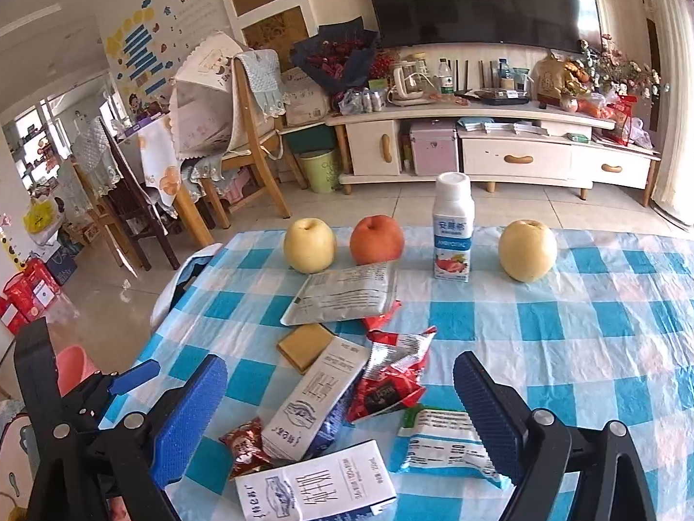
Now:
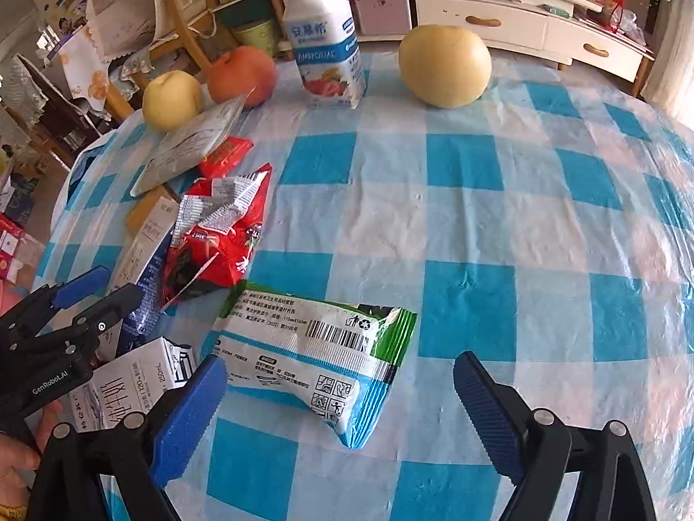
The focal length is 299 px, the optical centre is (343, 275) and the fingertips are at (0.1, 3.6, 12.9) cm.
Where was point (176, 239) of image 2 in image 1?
[368, 373]
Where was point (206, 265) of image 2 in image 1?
[412, 394]
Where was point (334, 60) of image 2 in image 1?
[463, 249]
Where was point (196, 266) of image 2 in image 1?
[400, 394]
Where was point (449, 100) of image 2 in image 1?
[530, 278]
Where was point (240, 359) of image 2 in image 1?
[438, 449]
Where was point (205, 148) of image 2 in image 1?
[378, 306]
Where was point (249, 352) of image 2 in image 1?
[444, 444]
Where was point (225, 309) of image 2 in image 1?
[409, 422]
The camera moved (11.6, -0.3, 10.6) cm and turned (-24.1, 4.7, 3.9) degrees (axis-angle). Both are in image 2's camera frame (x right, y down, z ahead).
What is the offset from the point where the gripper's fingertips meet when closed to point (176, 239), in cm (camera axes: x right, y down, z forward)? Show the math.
In image 1: (368, 373)
Lens distortion: too large to triangulate
Depth by eye ≈ 17.8 cm
Right of the camera ≈ -11.3 cm
Down from the camera ≈ -2.4 cm
From the fingertips = (right, down, depth) - fingertips = (-11.3, -2.4, 17.8) - (0.1, 3.6, 12.9) = (-11.4, -6.0, 4.9) cm
Would closing now pinch that exact spot? no
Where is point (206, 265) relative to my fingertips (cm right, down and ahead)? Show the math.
In image 1: (412, 394)
Lens distortion: too large to triangulate
Depth by eye ≈ 16.2 cm
Right of the camera ≈ -8.0 cm
Down from the camera ≈ -0.6 cm
From the fingertips = (right, down, depth) - fingertips = (-8.0, -0.6, 16.2) - (0.1, 3.6, 12.9) = (-8.1, -4.2, 3.3) cm
Would closing now pinch that exact spot? no
